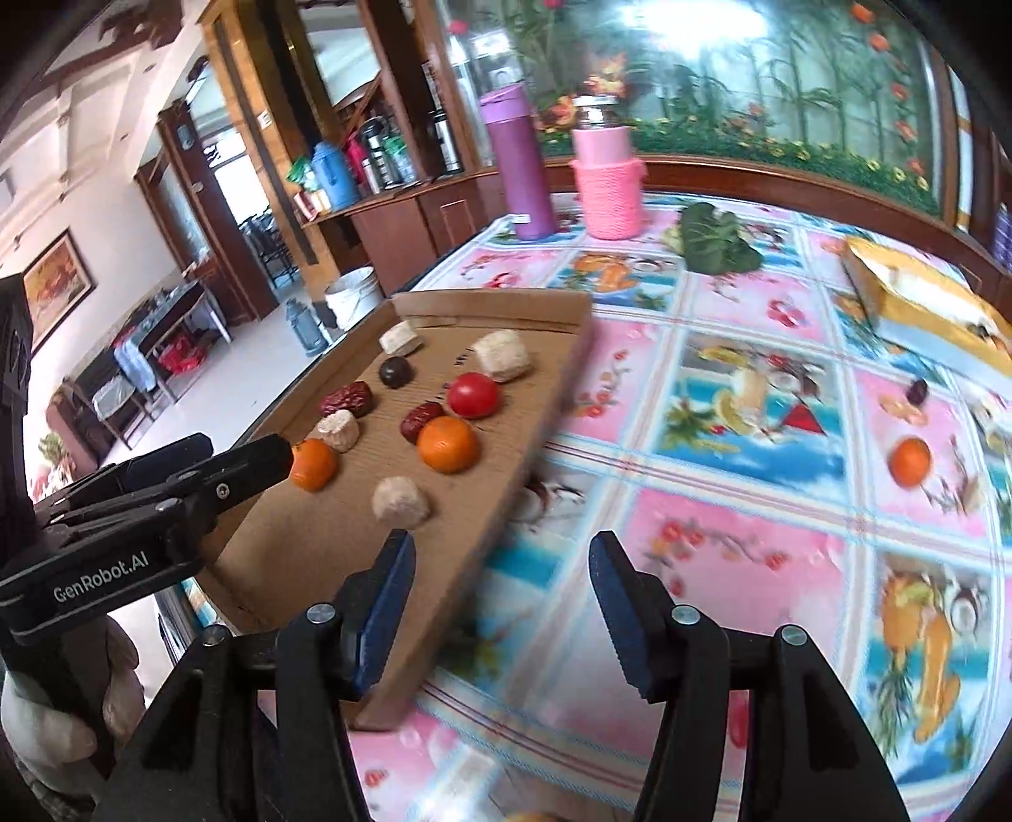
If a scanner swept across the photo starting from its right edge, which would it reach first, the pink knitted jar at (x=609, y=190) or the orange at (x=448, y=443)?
the pink knitted jar
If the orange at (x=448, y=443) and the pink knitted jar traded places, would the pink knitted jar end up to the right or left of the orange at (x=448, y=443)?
left
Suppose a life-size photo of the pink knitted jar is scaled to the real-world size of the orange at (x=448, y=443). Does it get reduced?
yes
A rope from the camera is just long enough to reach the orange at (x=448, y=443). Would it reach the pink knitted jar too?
no
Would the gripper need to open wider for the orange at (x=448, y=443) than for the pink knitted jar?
no
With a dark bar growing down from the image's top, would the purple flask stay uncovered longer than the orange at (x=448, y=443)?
no
